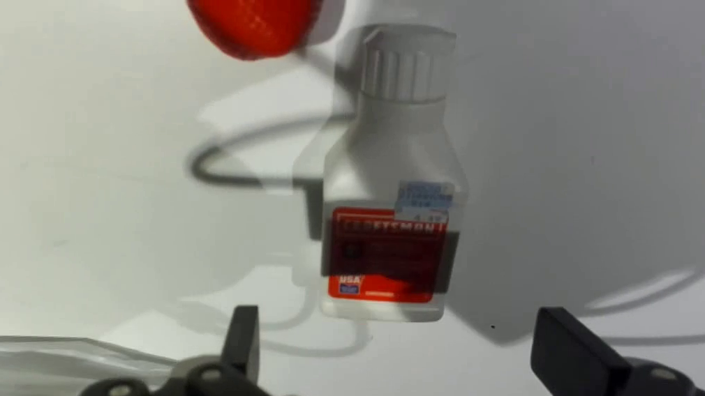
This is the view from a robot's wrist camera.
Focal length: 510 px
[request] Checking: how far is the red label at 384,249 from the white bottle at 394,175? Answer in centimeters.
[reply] As the crow flies, the red label at 384,249 to the white bottle at 394,175 is 3.2 centimeters.
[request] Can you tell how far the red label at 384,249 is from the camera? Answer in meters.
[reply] Relative to the camera, the red label at 384,249 sits at a depth of 0.208 meters.
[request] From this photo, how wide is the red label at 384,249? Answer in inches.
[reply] The estimated width of the red label at 384,249 is 1.8 inches.
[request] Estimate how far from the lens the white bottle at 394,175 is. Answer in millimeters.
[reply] Looking through the camera, the white bottle at 394,175 is about 194 millimeters away.
